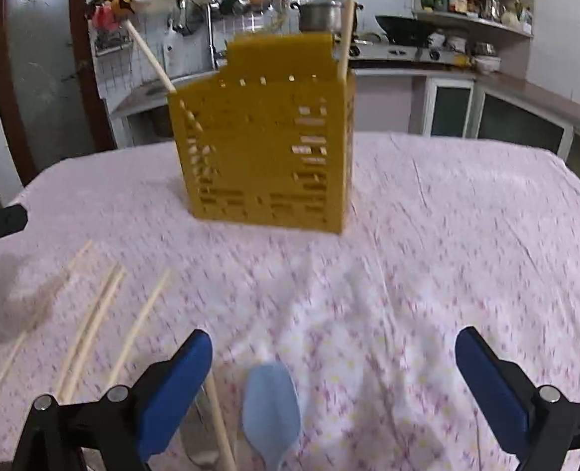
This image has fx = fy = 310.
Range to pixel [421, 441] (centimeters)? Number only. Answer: 12.1
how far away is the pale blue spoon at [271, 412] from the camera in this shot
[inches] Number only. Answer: 5.6
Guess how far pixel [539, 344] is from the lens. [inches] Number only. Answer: 5.8
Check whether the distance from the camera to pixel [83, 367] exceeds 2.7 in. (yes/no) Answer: yes
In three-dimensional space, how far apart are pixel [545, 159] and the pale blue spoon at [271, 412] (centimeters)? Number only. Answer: 52.7
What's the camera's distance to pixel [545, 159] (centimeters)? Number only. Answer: 36.1
